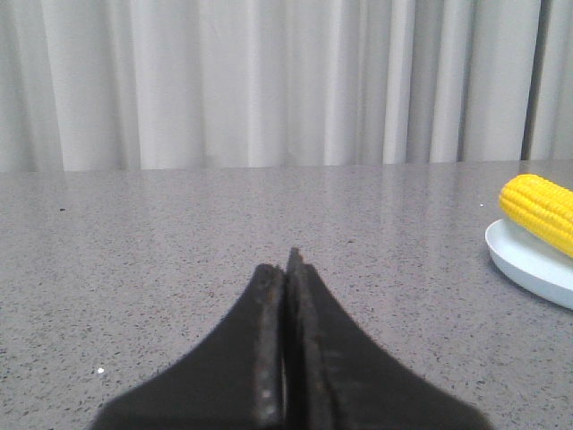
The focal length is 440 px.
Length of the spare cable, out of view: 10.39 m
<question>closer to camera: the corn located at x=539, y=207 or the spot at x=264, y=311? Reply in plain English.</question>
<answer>The corn located at x=539, y=207 and the spot at x=264, y=311 differ in depth, and the closer of them is the spot at x=264, y=311.</answer>
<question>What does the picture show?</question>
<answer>A dark gripper points over a speckled grey surface, with a yellow, bumpy corn-like object on a white plate at the right and a pale, pleated curtain-like backdrop behind.</answer>
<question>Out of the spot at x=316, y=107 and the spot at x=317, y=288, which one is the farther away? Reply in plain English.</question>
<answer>Of the spot at x=316, y=107 and the spot at x=317, y=288, the camera is farther from the spot at x=316, y=107.</answer>
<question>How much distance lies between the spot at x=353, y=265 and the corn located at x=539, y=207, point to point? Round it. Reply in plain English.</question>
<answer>Straight-line distance, the spot at x=353, y=265 to the corn located at x=539, y=207: 17 centimeters.</answer>
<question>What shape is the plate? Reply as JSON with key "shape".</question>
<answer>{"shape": "round"}</answer>
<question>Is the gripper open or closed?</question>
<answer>The gripper looks closed.</answer>
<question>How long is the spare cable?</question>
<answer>It is 10.39 m.</answer>
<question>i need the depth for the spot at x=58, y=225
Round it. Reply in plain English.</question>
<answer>The spot at x=58, y=225 lies at roughly 50 centimeters from the camera.</answer>
